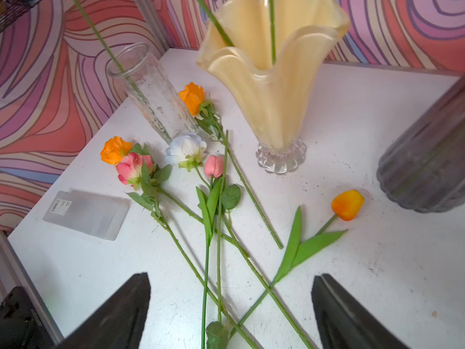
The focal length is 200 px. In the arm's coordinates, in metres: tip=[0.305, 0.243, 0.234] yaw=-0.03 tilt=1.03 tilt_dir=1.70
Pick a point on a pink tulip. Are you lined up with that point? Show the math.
Pink tulip: pixel (214, 164)
Spot straight below the gripper: (273, 296)
Gap right in the picture ~ -0.094 m
Gap up in the picture ~ 0.206 m
Picture right, in the arm's axes = (cos(yaw), sin(yaw)) = (cos(-0.03), sin(-0.03)) = (1.000, -0.030)
Picture up, in the arm's axes = (-sin(yaw), cos(yaw)) = (0.030, 1.000)
Move = gap right * picture right + gap up * picture up = -0.094 * (1.000, -0.030) + 0.206 * (0.030, 1.000) = (-0.088, 0.209) m
Goal = tip + move = (0.305, 0.243) + (-0.088, 0.209) = (0.217, 0.452) m
Distance to move = sqrt((-0.088)**2 + 0.209**2) = 0.227 m
Lined up (within 0.02 m)? 0.227 >= 0.02, so no
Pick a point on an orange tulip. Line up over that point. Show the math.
Orange tulip: pixel (347, 202)
Spot straight below the gripper: (273, 296)
Gap right in the picture ~ 0.119 m
Gap up in the picture ~ 0.112 m
Picture right, in the arm's axes = (cos(yaw), sin(yaw)) = (cos(-0.03), sin(-0.03)) = (1.000, -0.030)
Picture up, in the arm's axes = (-sin(yaw), cos(yaw)) = (0.030, 1.000)
Move = gap right * picture right + gap up * picture up = 0.119 * (1.000, -0.030) + 0.112 * (0.030, 1.000) = (0.122, 0.108) m
Goal = tip + move = (0.305, 0.243) + (0.122, 0.108) = (0.427, 0.351) m
Distance to move = sqrt(0.122**2 + 0.108**2) = 0.163 m
Lined up before the move (within 0.02 m)? 0.163 >= 0.02, so no
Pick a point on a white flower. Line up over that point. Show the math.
White flower: pixel (187, 148)
Spot straight below the gripper: (273, 296)
Gap right in the picture ~ -0.144 m
Gap up in the picture ~ 0.233 m
Picture right, in the arm's axes = (cos(yaw), sin(yaw)) = (cos(-0.03), sin(-0.03)) = (1.000, -0.030)
Picture up, in the arm's axes = (-sin(yaw), cos(yaw)) = (0.030, 1.000)
Move = gap right * picture right + gap up * picture up = -0.144 * (1.000, -0.030) + 0.233 * (0.030, 1.000) = (-0.137, 0.237) m
Goal = tip + move = (0.305, 0.243) + (-0.137, 0.237) = (0.168, 0.480) m
Distance to move = sqrt((-0.137)**2 + 0.237**2) = 0.274 m
Lined up before the move (within 0.02 m)? 0.274 >= 0.02, so no
